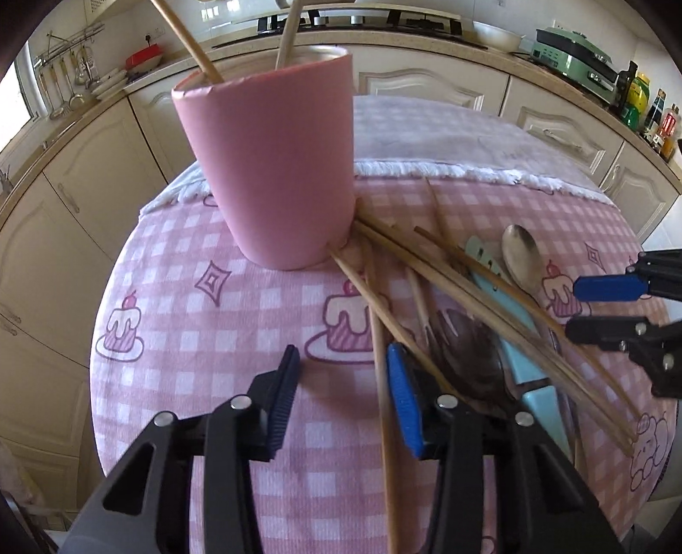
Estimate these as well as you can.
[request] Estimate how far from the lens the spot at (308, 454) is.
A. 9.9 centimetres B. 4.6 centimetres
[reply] A
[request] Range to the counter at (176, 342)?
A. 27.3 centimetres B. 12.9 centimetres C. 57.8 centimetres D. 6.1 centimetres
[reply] B
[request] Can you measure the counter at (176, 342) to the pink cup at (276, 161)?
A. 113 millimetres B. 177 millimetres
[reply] A
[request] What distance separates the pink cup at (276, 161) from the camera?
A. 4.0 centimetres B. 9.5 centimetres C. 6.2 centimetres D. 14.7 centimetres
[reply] B
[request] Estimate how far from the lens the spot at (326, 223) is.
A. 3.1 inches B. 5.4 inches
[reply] B
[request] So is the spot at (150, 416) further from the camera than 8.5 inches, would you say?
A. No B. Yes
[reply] A
